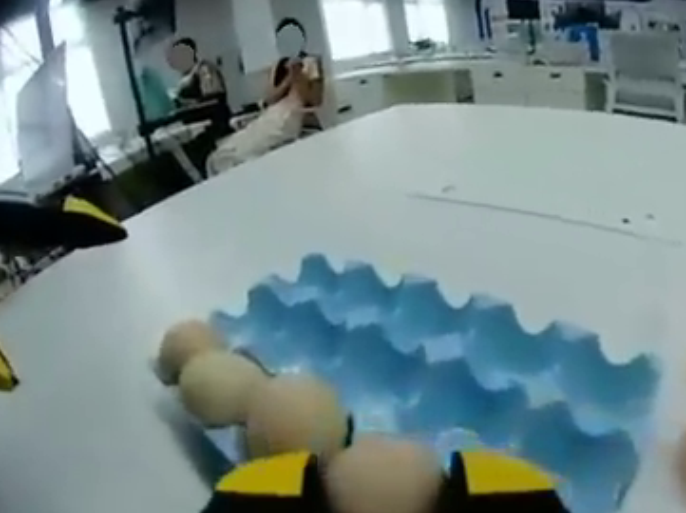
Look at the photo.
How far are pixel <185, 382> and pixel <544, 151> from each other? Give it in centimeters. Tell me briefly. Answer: About 55.4 centimetres apart.
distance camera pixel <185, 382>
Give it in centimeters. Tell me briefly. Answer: Roughly 17.1 centimetres from the viewpoint.
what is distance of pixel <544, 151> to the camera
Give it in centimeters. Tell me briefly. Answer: 52.2 centimetres or so.
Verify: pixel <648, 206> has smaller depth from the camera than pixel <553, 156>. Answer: Yes
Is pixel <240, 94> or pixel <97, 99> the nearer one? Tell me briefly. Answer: Pretty sure it's pixel <97, 99>.
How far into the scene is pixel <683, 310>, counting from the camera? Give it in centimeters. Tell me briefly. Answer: Approximately 19.0 centimetres.
